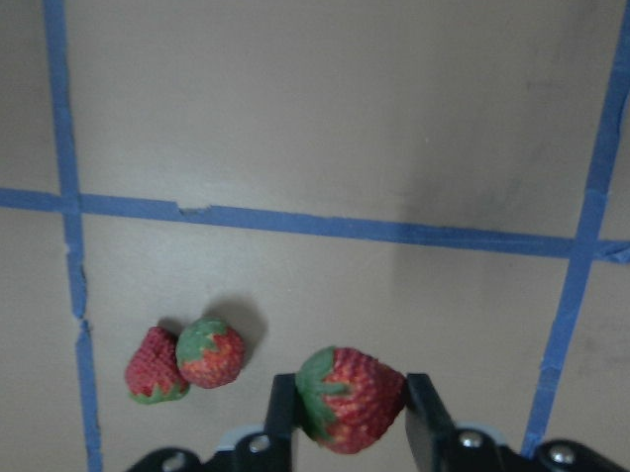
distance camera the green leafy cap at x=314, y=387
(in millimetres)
Approximately 134 millimeters.
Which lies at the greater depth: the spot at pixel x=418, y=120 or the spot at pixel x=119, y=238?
The spot at pixel x=119, y=238.
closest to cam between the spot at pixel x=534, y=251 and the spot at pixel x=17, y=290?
The spot at pixel x=534, y=251 is nearer the lens.
